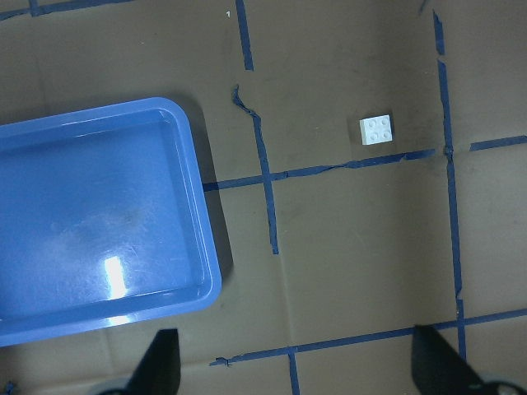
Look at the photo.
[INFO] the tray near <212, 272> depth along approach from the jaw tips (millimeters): 307
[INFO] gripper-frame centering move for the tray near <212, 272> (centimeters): 7.8 to the left, 7.0 down
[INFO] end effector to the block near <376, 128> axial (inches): 12.5
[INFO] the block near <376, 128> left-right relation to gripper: right
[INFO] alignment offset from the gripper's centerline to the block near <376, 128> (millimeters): 122 to the right, 107 up
